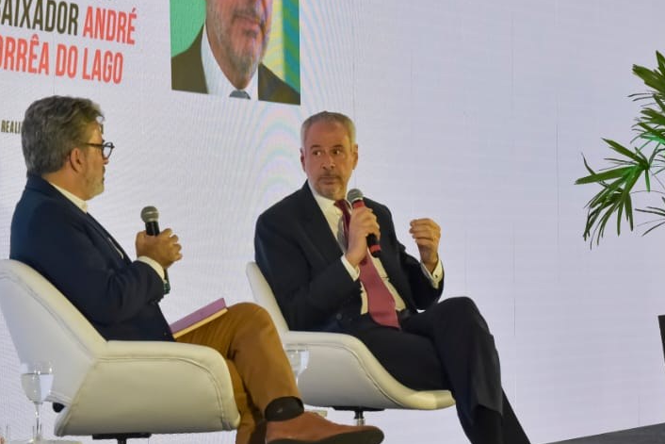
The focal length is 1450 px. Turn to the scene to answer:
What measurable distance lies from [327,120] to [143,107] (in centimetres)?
80

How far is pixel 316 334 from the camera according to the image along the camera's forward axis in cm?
391

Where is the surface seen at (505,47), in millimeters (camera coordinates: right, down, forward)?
(765, -770, 6451)

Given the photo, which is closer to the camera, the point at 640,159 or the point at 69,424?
the point at 69,424

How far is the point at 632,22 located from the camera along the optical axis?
7393 millimetres

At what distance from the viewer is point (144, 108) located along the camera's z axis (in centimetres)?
465

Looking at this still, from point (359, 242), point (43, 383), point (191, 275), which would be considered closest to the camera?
point (43, 383)

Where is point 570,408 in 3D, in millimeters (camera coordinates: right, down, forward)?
(1114, 873, 6760)

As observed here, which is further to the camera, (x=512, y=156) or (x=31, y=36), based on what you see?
(x=512, y=156)

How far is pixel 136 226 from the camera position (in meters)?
4.61

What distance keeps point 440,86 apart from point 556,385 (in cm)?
158

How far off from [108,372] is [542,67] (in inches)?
154

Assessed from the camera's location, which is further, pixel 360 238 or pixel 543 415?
pixel 543 415

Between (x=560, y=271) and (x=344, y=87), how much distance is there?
175 cm

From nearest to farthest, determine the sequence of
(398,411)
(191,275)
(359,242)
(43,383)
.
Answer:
(43,383), (359,242), (191,275), (398,411)

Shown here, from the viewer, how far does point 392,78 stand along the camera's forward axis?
19.0 feet

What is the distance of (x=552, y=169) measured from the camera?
6.73 m

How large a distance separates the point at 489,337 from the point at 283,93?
177 cm

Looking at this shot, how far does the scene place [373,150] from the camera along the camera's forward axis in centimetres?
566

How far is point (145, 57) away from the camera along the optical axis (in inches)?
184

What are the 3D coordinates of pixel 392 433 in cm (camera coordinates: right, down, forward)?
(23, 83, 565)

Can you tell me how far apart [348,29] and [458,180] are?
90cm

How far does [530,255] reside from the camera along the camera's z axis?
6.54 m
